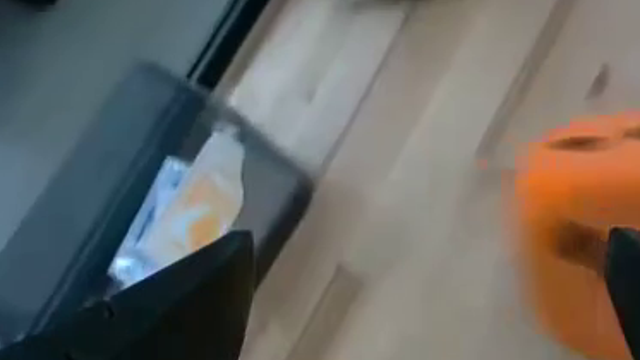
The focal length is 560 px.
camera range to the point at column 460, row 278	304 mm
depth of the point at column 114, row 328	71 mm
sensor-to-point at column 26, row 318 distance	410 mm
